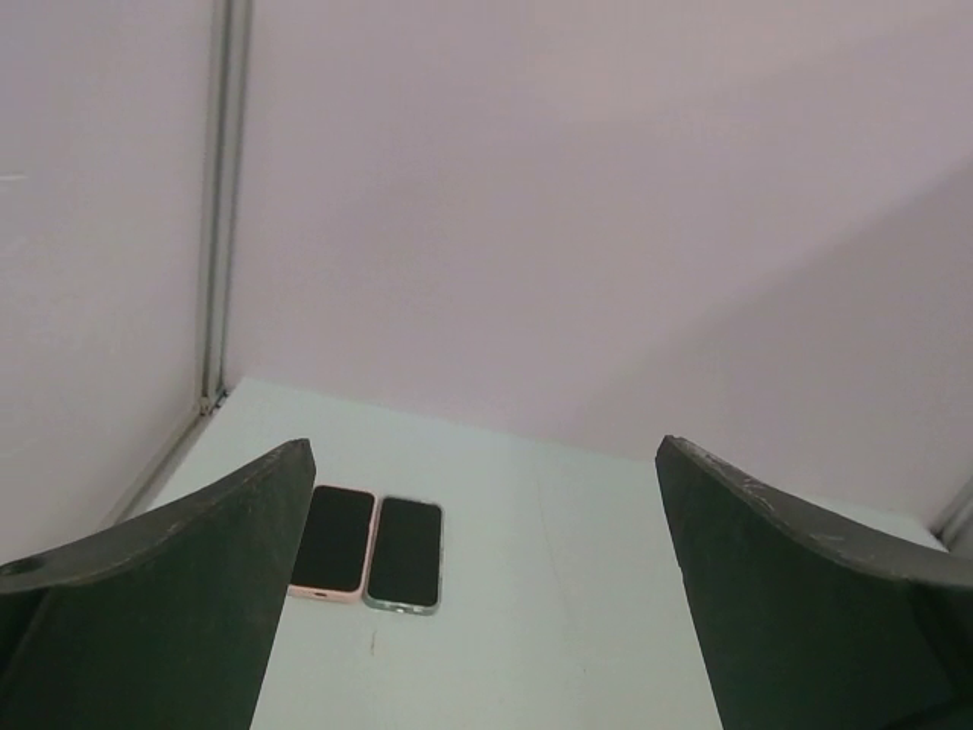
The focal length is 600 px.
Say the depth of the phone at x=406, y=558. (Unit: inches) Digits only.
24.3
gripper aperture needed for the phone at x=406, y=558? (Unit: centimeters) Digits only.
6.8
